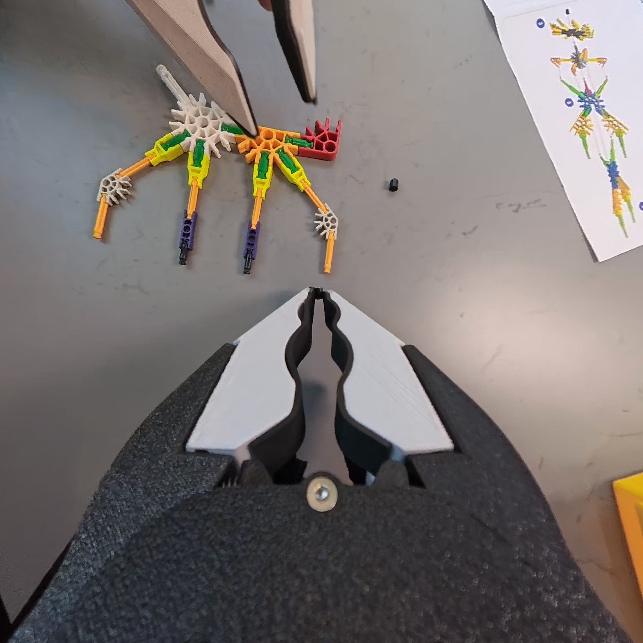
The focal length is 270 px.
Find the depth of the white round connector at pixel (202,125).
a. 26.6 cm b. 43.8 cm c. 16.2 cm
c
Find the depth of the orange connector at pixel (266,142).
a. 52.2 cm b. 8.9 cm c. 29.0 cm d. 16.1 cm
d
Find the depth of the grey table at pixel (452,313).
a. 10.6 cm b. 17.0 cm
b
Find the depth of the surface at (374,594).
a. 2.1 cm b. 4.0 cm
b
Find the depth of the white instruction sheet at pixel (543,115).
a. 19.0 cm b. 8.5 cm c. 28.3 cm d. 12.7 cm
a
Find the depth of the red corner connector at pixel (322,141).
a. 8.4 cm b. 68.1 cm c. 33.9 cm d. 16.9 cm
d
